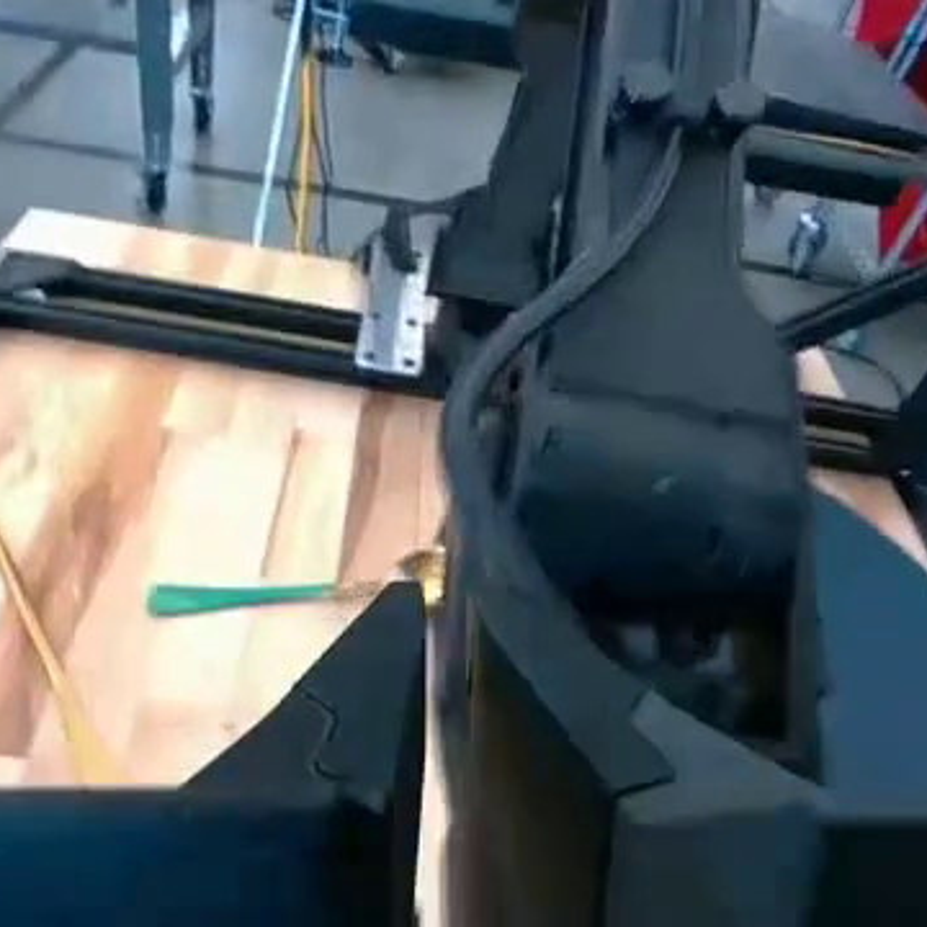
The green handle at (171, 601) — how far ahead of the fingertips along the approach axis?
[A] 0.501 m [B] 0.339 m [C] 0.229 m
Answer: [B] 0.339 m
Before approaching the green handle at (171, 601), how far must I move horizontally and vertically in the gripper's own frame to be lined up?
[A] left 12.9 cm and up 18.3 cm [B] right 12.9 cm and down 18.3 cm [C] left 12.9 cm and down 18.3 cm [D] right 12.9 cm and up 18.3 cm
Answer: [C] left 12.9 cm and down 18.3 cm
